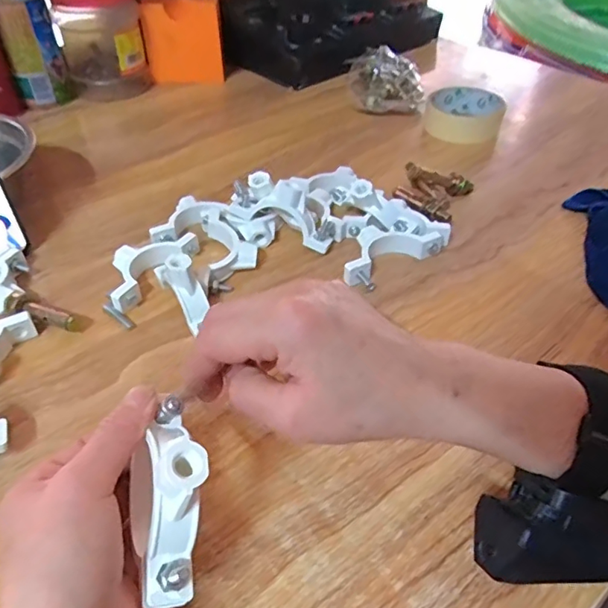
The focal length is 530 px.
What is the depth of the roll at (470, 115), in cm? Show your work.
Endpoints: (423, 115), (504, 115)
Actual span ~ 9.2 cm
Apparent span = 504 - 423 = 81 px
Depth = focal length * actual span / apparent span = 530 * 9.2 / 81 = 60.2 cm
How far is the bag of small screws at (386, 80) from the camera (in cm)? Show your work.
Endpoints: (349, 79), (421, 79)
Actual span ~ 9.1 cm
Apparent span = 421 - 349 = 72 px
Depth = focal length * actual span / apparent span = 530 * 9.1 / 72 = 67.0 cm
